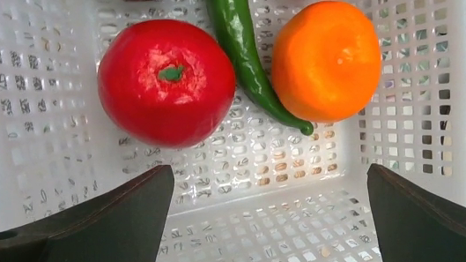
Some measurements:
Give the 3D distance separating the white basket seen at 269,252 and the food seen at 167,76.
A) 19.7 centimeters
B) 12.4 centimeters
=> B) 12.4 centimeters
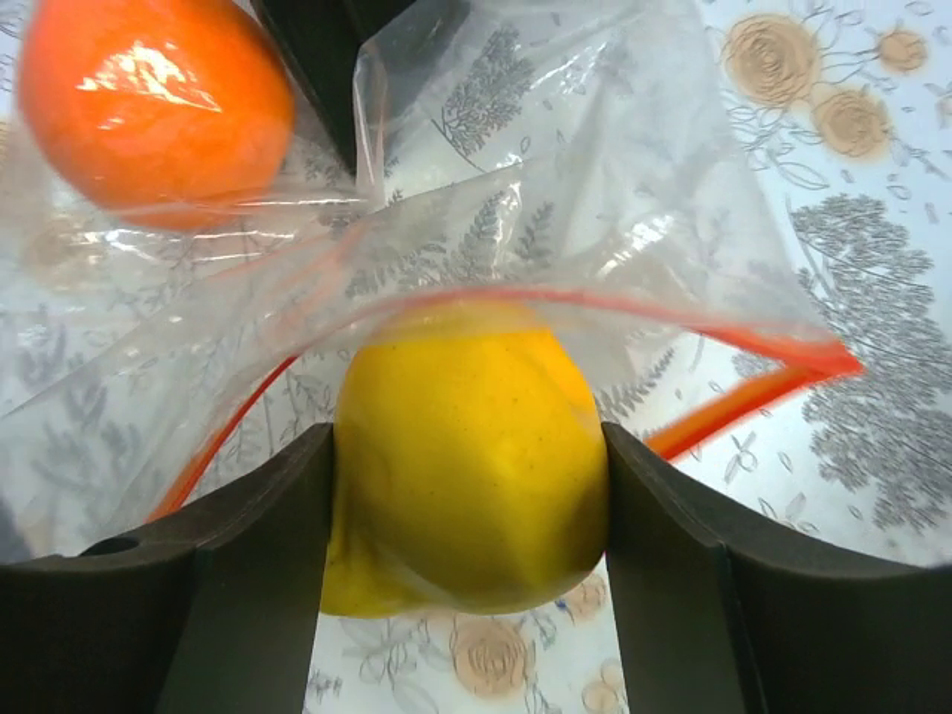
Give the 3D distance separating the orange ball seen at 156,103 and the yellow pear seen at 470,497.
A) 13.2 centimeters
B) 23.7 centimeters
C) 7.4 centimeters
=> A) 13.2 centimeters
